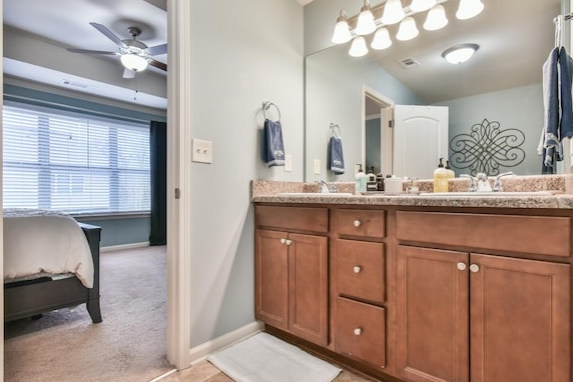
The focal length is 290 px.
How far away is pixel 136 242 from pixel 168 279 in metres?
3.77

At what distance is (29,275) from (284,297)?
1527mm

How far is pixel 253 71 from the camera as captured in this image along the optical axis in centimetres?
186

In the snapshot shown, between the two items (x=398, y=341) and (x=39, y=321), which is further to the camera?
(x=39, y=321)

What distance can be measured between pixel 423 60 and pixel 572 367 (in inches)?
62.7

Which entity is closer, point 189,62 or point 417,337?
point 417,337

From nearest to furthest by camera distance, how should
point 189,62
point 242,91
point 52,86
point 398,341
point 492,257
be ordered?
1. point 492,257
2. point 398,341
3. point 189,62
4. point 242,91
5. point 52,86

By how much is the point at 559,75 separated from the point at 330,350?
4.99 ft

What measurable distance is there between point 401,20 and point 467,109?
67cm

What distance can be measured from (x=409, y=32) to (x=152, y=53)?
2.48 metres

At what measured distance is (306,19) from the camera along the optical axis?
2266 mm

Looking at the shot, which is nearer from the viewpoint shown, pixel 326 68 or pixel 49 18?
pixel 326 68

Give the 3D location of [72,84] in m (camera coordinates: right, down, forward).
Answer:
(-2.84, -1.41, 3.78)

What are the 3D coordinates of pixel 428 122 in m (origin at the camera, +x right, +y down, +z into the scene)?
(0.83, -0.40, 1.75)

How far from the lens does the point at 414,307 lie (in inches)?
47.0

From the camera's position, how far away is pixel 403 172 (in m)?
1.83

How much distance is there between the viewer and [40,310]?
1704 millimetres

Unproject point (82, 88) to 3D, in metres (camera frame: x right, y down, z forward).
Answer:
(-2.82, -1.42, 3.95)

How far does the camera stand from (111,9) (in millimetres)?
2692

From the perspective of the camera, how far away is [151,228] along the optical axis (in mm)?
4820

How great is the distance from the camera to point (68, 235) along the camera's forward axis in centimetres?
181

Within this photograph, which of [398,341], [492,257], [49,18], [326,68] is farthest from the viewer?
[49,18]

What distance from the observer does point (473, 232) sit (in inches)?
42.4
